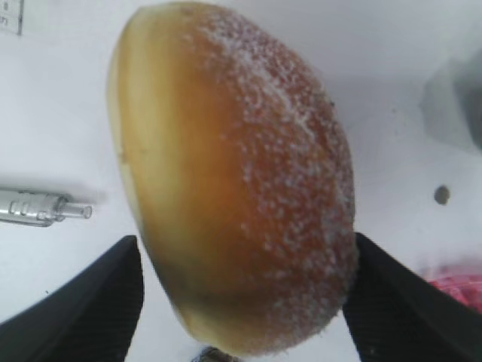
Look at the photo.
1. How far forward along the approach axis does the ruler at pixel x=12, y=20 sit relative to the gripper's fingertips?
4.8 cm.
2. Aligning with the ruler at pixel x=12, y=20. Lateral correction? Vertical correction?
Move 8.1 cm left and 6.5 cm up.
